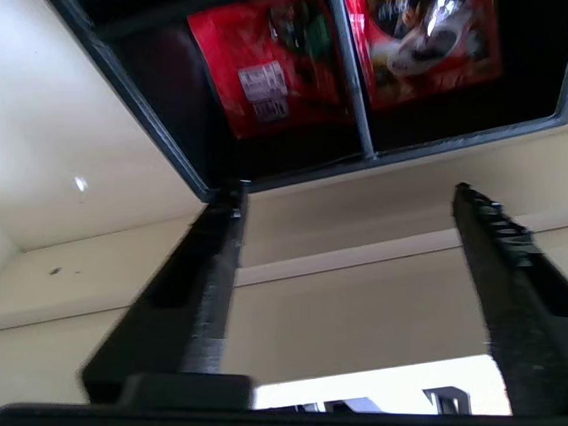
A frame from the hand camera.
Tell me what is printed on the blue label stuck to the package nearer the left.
The label is white, not blue.
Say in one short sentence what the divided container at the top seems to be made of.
It seems to be made of dark plastic.
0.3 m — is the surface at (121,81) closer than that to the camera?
Yes
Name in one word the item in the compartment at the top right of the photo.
Packet
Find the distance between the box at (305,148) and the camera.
0.178 m
